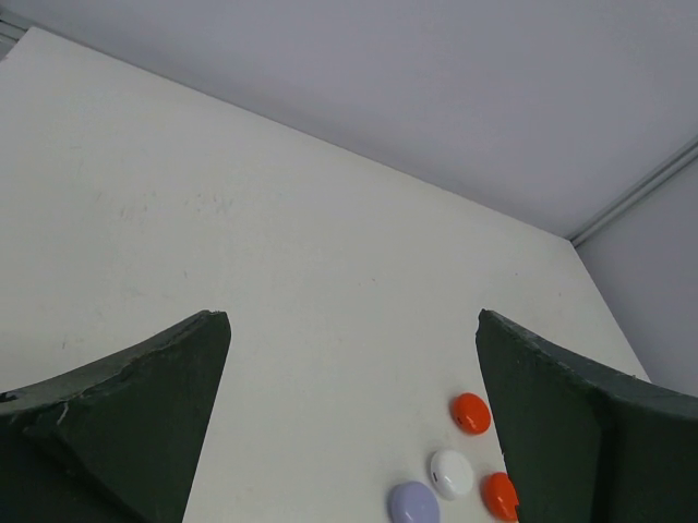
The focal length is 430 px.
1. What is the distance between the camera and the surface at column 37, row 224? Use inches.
Depth: 15.4 inches.
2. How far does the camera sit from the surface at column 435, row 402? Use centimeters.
About 50.5 centimeters.
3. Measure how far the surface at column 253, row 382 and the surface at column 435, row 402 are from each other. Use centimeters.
Just about 22.3 centimeters.
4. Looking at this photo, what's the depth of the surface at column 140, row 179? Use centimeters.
The depth is 48.4 centimeters.
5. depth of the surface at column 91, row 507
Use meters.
Its depth is about 0.076 meters.
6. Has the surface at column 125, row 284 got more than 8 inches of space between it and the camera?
yes
